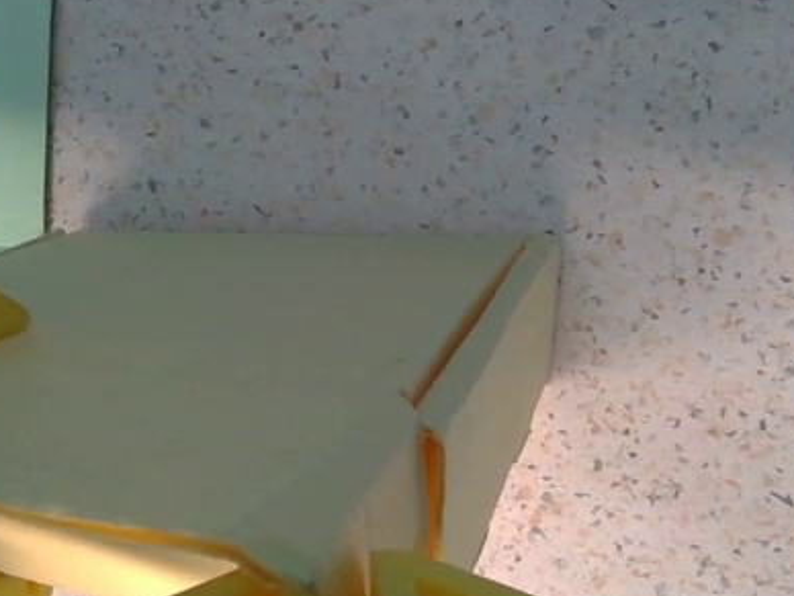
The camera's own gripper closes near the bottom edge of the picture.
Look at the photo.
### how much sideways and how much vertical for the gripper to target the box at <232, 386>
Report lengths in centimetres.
Left by 1.7 cm / up by 0.6 cm.

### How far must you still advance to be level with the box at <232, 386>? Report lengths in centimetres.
Roughly 3.3 cm.

